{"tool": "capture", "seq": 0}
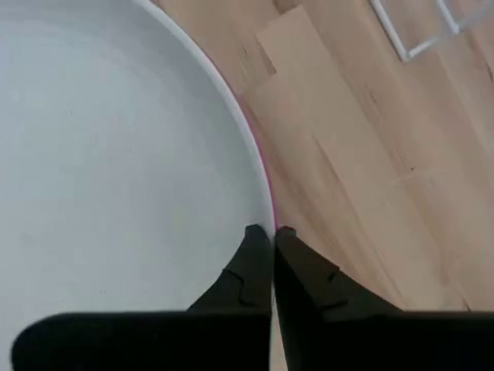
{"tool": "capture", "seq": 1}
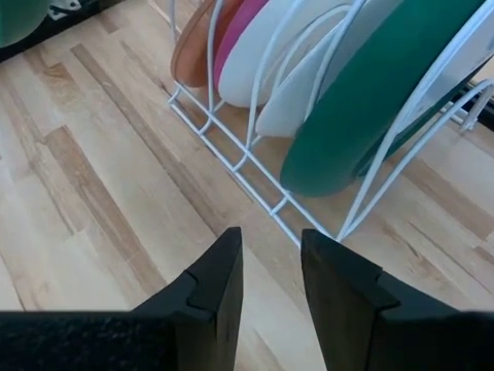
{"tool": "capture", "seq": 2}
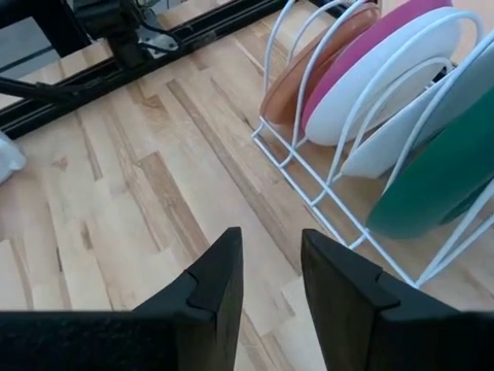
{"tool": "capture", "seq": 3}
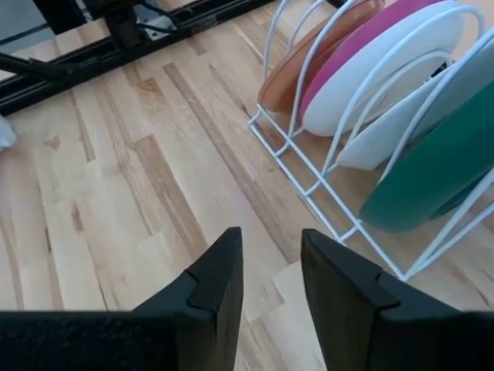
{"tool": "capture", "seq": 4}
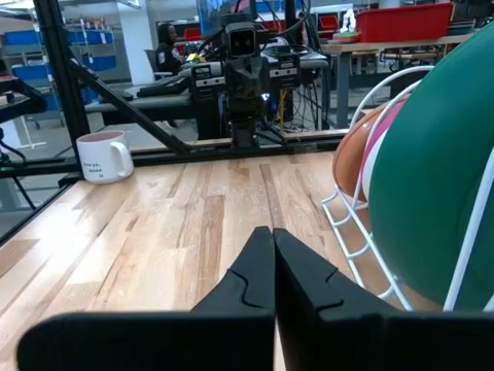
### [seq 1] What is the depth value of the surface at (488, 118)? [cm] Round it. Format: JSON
{"estimate_cm": 40}

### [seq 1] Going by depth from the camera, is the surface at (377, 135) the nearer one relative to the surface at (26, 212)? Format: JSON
{"estimate": true}

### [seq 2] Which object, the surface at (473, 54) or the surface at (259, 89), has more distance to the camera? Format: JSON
{"estimate": "surface at (259, 89)"}

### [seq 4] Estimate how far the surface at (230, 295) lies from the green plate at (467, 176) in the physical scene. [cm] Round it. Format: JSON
{"estimate_cm": 20}

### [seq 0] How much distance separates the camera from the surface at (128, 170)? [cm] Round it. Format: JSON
{"estimate_cm": 13}

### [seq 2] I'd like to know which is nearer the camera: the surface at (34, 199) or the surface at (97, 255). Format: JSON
{"estimate": "surface at (97, 255)"}

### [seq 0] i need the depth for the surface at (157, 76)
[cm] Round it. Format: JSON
{"estimate_cm": 12}

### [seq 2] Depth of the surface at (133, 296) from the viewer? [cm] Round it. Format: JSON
{"estimate_cm": 39}

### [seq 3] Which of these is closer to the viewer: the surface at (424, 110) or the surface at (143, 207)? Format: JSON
{"estimate": "surface at (424, 110)"}

